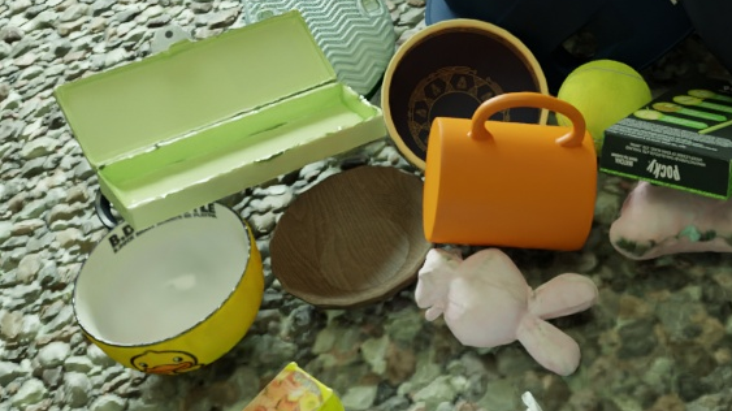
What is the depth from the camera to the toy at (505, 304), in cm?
72.2
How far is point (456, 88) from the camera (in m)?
0.792
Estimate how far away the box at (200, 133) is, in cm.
81.5
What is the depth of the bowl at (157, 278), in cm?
76.4
